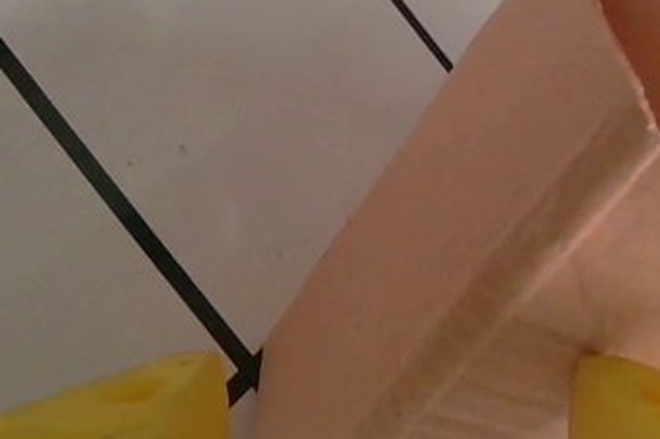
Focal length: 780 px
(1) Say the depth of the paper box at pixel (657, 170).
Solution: Its depth is about 0.074 m.
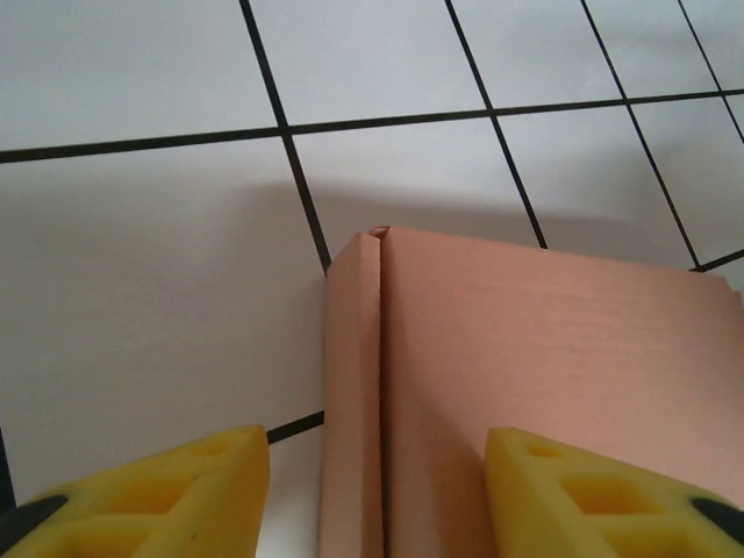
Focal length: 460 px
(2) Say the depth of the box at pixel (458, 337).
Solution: Its depth is about 0.114 m.
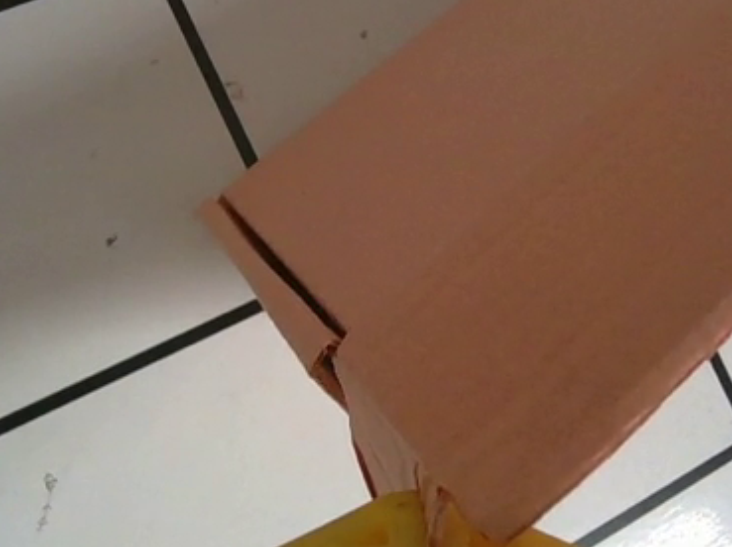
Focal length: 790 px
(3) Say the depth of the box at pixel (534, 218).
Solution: Its depth is about 0.105 m.
